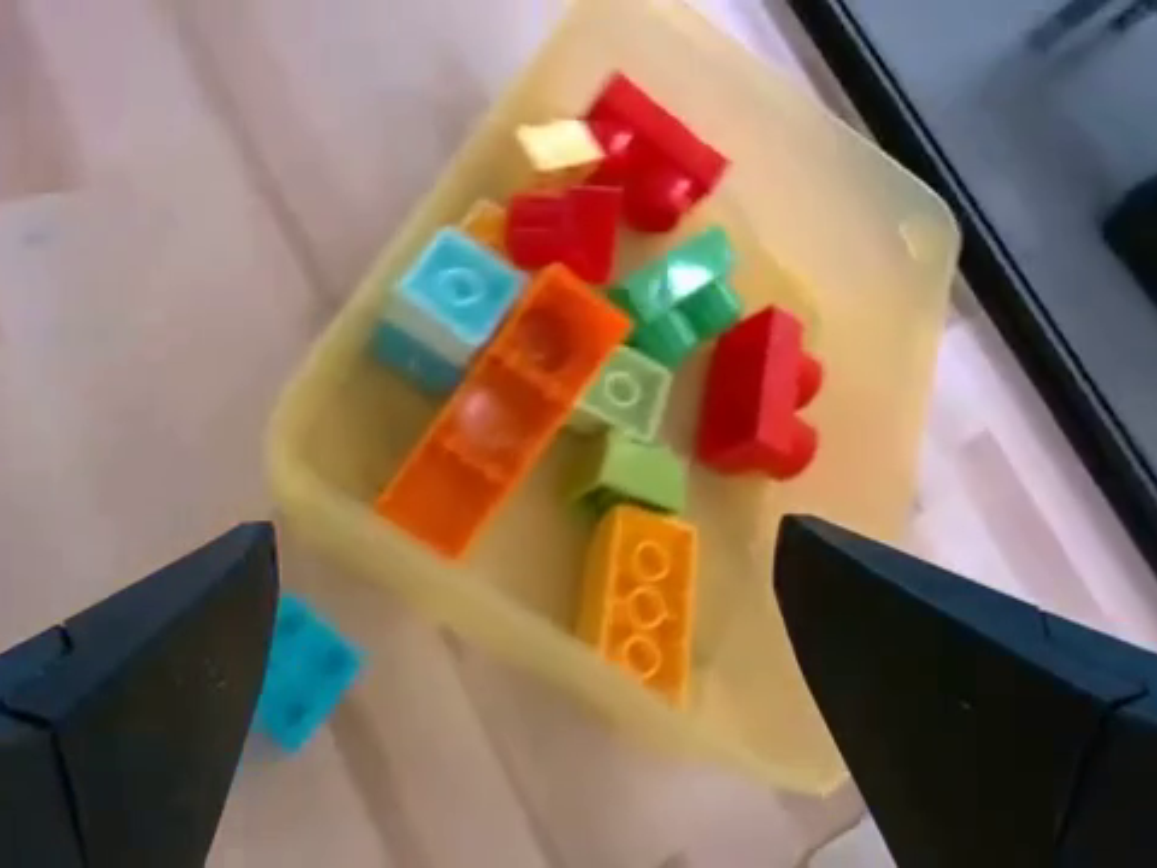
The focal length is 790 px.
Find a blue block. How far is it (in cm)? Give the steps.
Location: (300, 669)
Endpoints: (295, 752), (323, 617)
Apparent span = √((323 − 295)² + (752 − 617)²) = 138 px
True span ≈ 3.6 cm
Depth = focal length × true span / apparent span = 790 × 3.6 / 138 = 20.6 cm
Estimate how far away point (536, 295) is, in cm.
24.6
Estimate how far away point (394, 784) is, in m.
0.235
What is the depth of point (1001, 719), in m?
0.068
